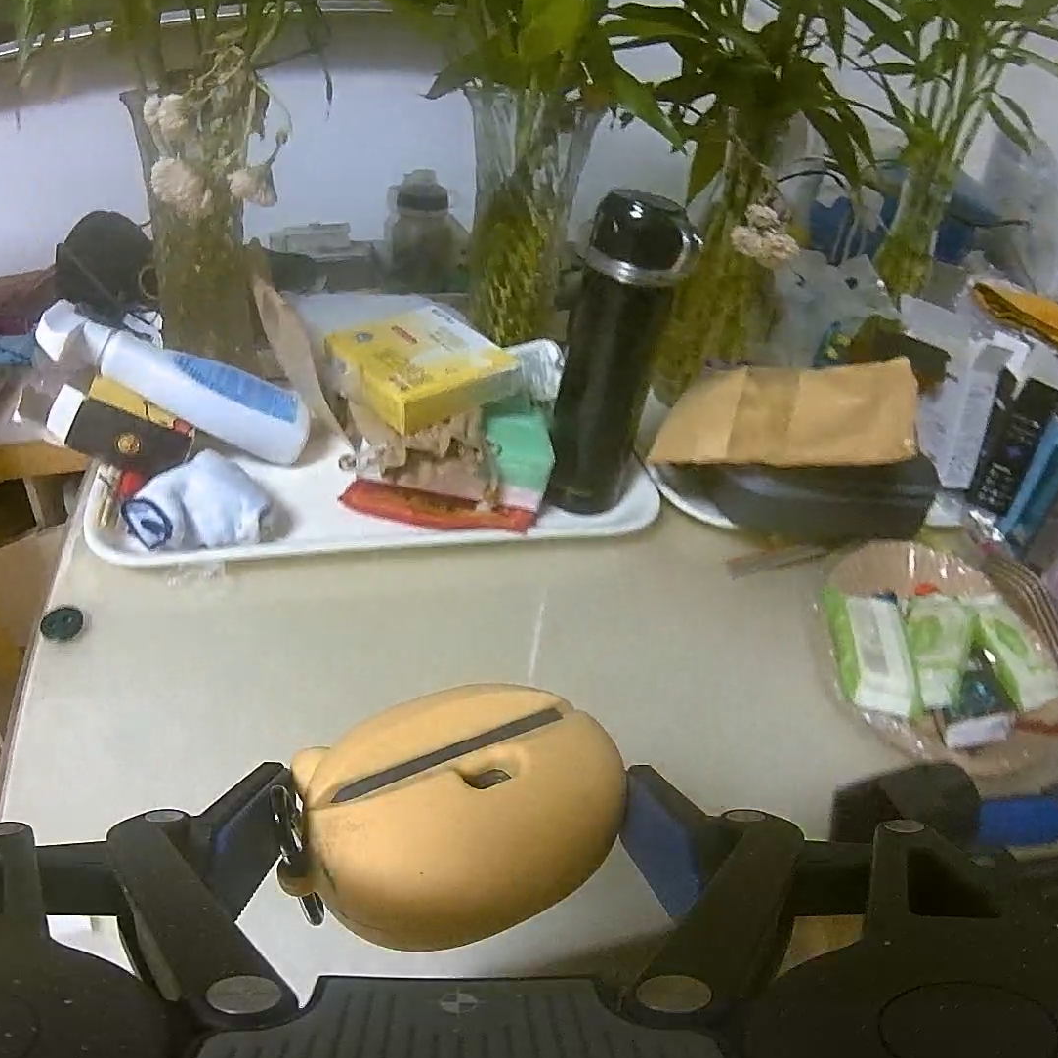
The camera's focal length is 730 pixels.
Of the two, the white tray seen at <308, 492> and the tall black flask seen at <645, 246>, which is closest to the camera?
The tall black flask
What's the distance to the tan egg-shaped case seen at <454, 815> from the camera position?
~12.2 cm
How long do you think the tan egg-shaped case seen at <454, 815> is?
~7.0 cm
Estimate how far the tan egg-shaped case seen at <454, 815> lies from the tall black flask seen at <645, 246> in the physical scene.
~38.9 cm
